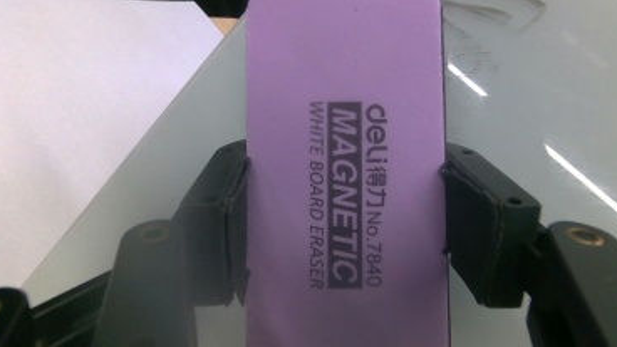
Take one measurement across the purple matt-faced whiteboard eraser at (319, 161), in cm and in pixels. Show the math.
Physical size ≈ 4.4 cm
Opposite edges: (252, 161), (441, 161)
Size in pixels = 441 − 252 = 189 px
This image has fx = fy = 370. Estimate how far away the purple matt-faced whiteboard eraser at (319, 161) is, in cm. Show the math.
Depth = focal length × physical size / size in pixels = 370 × 4.4 / 189 = 8.6 cm
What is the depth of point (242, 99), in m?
0.140
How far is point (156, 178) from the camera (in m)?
0.155
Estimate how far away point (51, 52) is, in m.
0.327
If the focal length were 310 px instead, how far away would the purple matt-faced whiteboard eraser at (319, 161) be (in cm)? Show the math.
Depth = focal length × physical size / size in pixels = 310 × 4.4 / 189 = 7.2 cm
